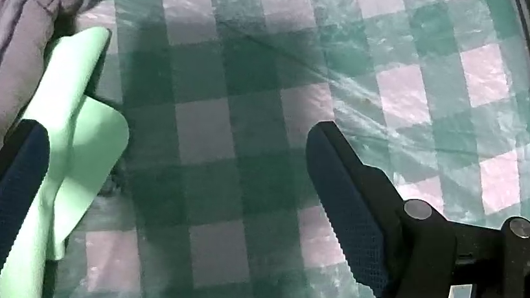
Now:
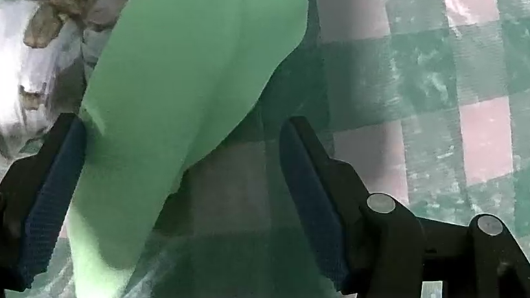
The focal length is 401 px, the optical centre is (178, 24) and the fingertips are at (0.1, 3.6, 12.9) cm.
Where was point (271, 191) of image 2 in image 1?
[136, 262]
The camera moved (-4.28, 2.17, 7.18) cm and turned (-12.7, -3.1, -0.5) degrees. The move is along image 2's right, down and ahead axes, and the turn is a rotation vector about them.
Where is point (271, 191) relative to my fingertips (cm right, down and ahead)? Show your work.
Match in image 1: (136, 262)
Lens distortion: too large to triangulate
Estimated depth ≈ 13.7 cm
Right of the camera ≈ 3.5 cm
Down from the camera ≈ 6.2 cm
Offset = (right, down, depth) - fingertips = (3.5, 6.2, 13.7) - (0.1, 3.6, 12.9) = (3.4, 2.6, 0.8) cm
Between the fingers? no
